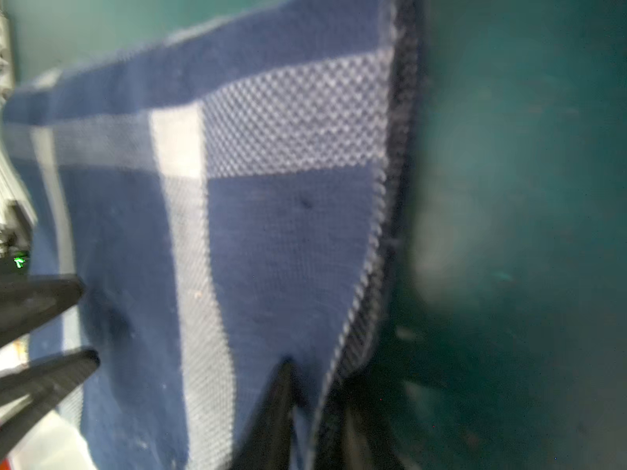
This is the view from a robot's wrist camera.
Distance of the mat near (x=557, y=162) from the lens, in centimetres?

That's 5.9 cm.

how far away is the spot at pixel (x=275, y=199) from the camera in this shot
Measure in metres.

0.076 m or so.

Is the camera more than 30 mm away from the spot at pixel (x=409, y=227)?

yes

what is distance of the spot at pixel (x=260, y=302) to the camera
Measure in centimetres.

Roughly 8.8 cm.

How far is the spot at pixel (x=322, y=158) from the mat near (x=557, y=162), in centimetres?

My estimate is 5.1 cm.

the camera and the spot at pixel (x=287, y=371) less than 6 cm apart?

no

